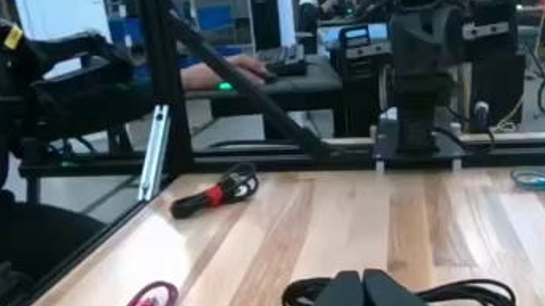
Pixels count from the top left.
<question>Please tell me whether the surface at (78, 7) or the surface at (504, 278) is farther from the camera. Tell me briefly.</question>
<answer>The surface at (78, 7) is further away.</answer>
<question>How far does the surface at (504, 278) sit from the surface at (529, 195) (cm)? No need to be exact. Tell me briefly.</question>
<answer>I'd say 22 centimetres.</answer>
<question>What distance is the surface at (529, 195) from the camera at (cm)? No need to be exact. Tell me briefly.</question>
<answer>I'd estimate 61 centimetres.</answer>
